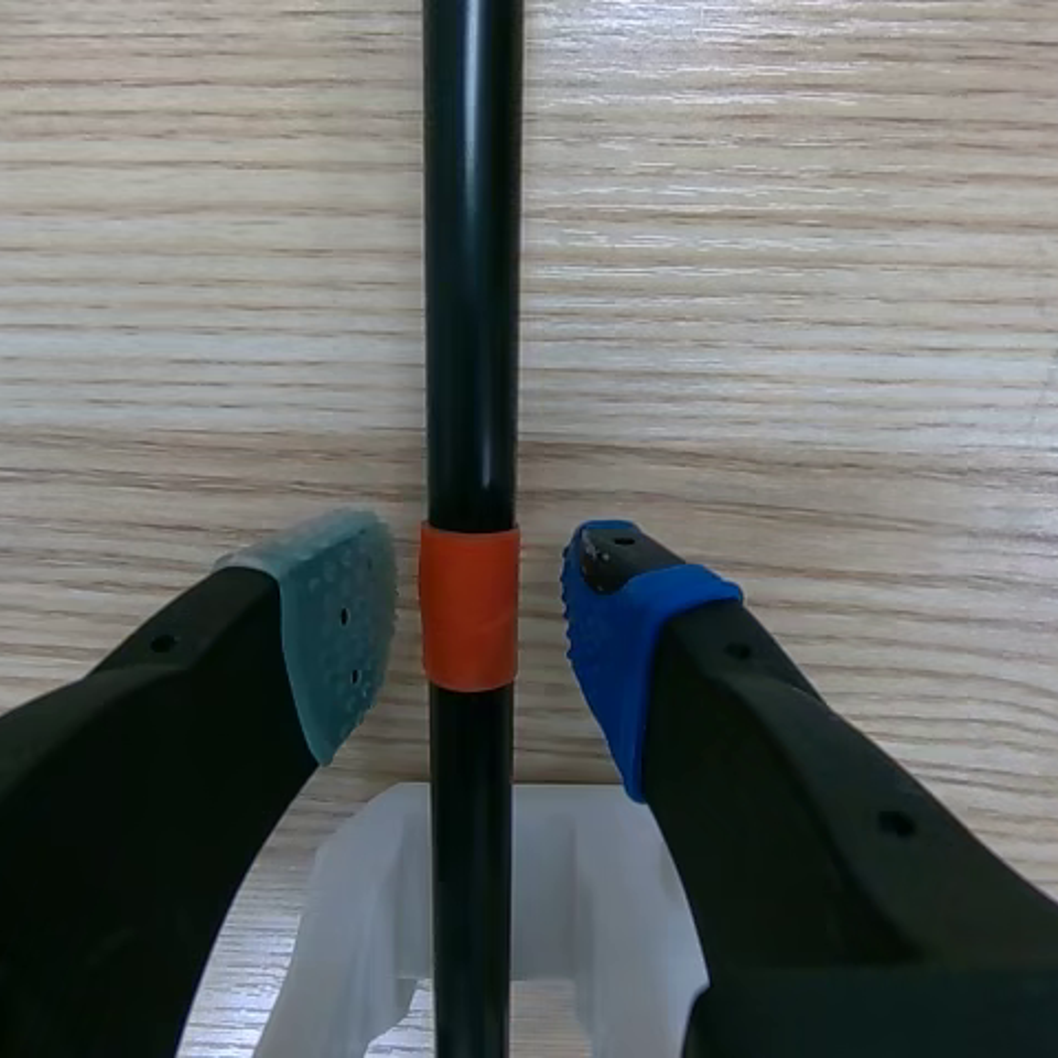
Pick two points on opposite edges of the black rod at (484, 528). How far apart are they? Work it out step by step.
Real span ~ 1.1 cm
Edges: (424, 528), (517, 529)
Apparent span = sqrt((517 - 424)**2 + (529 - 528)**2) = 93 px
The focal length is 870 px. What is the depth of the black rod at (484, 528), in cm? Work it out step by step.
Distance = focal length * real span / apparent span = 870 * 1.1 / 93 = 10.3 cm
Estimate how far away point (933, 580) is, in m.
0.140
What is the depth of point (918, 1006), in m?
0.042
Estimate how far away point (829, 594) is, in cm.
14.1
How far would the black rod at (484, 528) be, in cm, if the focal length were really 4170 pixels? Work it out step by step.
Distance = focal length * real span / apparent span = 4170 * 1.1 / 93 = 49.3 cm
